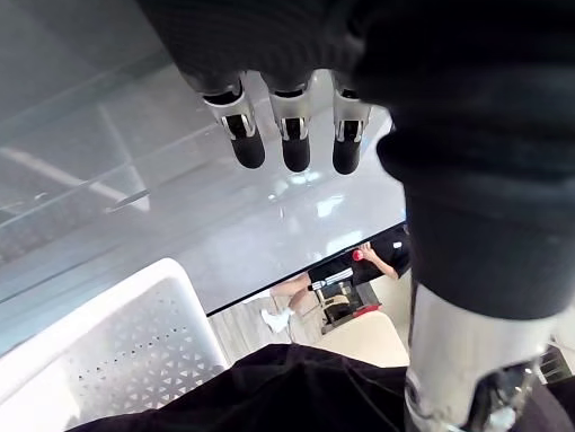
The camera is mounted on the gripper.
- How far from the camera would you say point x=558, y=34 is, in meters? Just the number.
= 0.037
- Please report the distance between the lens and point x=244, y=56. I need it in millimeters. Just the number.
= 74
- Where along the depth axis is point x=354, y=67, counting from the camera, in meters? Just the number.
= 0.059
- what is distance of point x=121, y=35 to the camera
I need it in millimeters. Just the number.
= 116
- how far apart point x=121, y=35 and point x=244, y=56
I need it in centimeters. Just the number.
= 6.6
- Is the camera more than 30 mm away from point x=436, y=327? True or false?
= true
